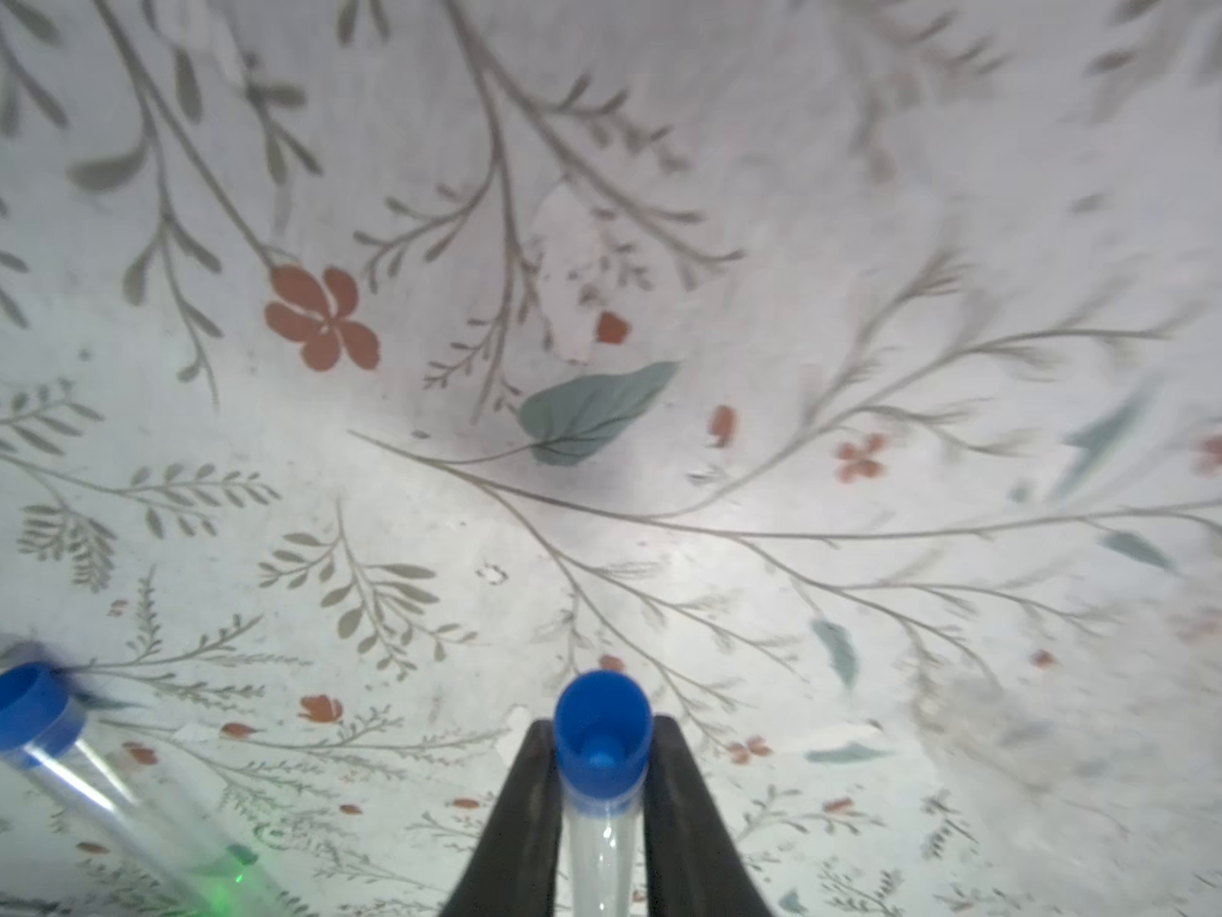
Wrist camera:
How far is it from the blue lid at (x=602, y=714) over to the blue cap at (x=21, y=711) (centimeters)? About 13.8 centimeters.
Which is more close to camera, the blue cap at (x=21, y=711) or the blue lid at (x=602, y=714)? The blue lid is the nearer one.
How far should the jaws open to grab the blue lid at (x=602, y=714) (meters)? I'd say 0.015 meters.
